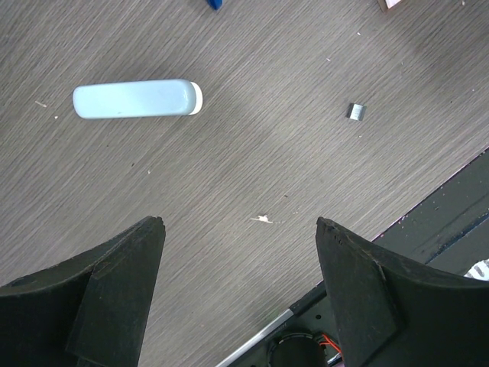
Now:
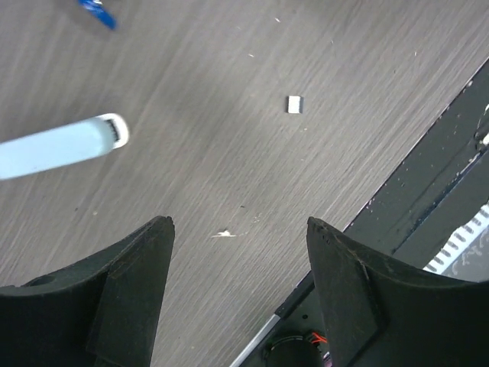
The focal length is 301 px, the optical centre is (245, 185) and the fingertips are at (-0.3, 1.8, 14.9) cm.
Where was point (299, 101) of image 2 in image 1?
[360, 110]
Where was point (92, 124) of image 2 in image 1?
[183, 83]
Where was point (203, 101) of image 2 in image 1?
[276, 90]
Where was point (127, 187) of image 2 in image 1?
[186, 154]
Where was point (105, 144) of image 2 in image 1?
[190, 103]
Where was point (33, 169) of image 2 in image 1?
[116, 113]
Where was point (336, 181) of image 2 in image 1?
[377, 191]
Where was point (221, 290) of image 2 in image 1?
[245, 273]
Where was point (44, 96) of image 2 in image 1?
[137, 54]
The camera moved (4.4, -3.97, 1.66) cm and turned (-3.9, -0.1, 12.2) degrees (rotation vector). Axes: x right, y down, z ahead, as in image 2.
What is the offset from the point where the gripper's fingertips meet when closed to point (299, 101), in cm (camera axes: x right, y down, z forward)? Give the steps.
Match in image 1: (360, 110)
Lens distortion: small
With the camera's turn undone = (360, 110) rotated by (3.9, 0.1, -12.2) degrees = (342, 65)
Shift in x = 342 - 299 = 43 px
Pixels from centre = 342 - 245 = 97 px
Depth = (focal length * move right - pixels from centre * move ahead) / shift = (301 * 4.4 - 97 * 1.66) / 43 = (1324.4 - 161.02) / 43 = 1163.38 / 43 = 27.1 cm
Right of the camera = (x - centre x) * depth / focal length = (299 - 245) * 27.1 / 301 = 4.9 cm
Down from the camera = (y - centre y) * depth / focal length = (101 - 185) * 27.1 / 301 = -7.6 cm
From the fingertips = (right, down, depth) - fingertips = (4.9, -7.6, 27.1) - (-0.3, 1.8, 14.9) = (5.2, -9.4, 12.2) cm
Between the fingers? no
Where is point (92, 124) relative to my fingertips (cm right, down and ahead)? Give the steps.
Match in image 1: (183, 83)
Lens distortion: small
With the camera's turn undone = (183, 83) rotated by (3.9, 0.1, -12.2) degrees = (159, 76)
Shift in x = 159 - 92 = 67 px
Pixels from centre = 159 - 245 = -86 px
Depth = (focal length * move right - pixels from centre * move ahead) / shift = (301 * 4.4 - (-86) * 1.66) / 67 = (1324.4 - (-142.76)) / 67 = 1467.16 / 67 = 21.9 cm
Right of the camera = (x - centre x) * depth / focal length = (92 - 245) * 21.9 / 301 = -11.1 cm
Down from the camera = (y - centre y) * depth / focal length = (124 - 185) * 21.9 / 301 = -4.4 cm
From the fingertips = (right, down, depth) - fingertips = (-11.1, -4.4, 21.9) - (-0.3, 1.8, 14.9) = (-10.8, -6.2, 7.0) cm
Between the fingers? no
